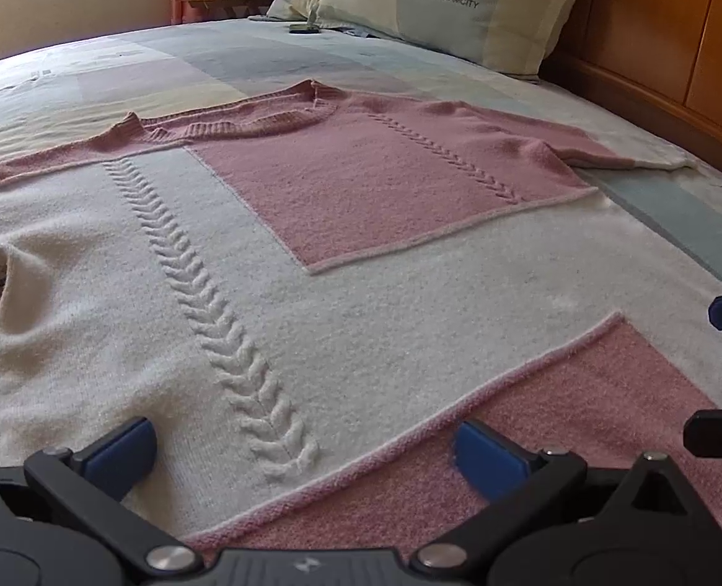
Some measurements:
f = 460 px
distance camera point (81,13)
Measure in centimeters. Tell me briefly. The z-distance from the camera to point (81,13) is 168.0 centimeters.
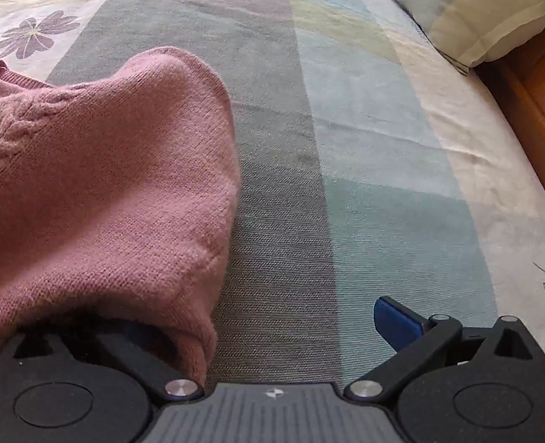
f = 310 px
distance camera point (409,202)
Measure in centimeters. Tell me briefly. The z-distance from the camera to point (409,202) is 25.6 centimeters.
